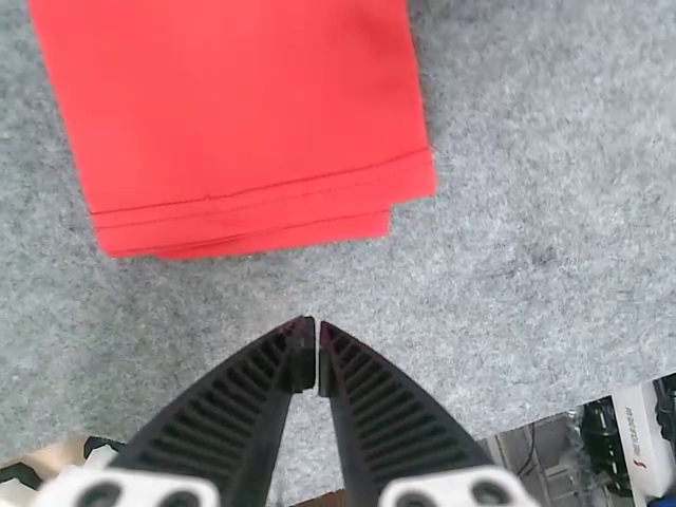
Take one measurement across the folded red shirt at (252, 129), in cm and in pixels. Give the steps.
Actual size: about 14.8 cm
Edge pixels: (68, 129), (426, 129)
Apparent size = 426 - 68 = 358 px
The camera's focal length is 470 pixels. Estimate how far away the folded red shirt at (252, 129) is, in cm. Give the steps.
Distance = focal length * actual size / apparent size = 470 * 14.8 / 358 = 19.4 cm
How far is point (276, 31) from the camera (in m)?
0.19
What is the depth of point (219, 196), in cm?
20.4
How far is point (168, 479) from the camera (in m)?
0.07
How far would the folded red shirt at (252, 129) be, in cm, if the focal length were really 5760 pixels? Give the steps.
Distance = focal length * actual size / apparent size = 5760 * 14.8 / 358 = 238.1 cm
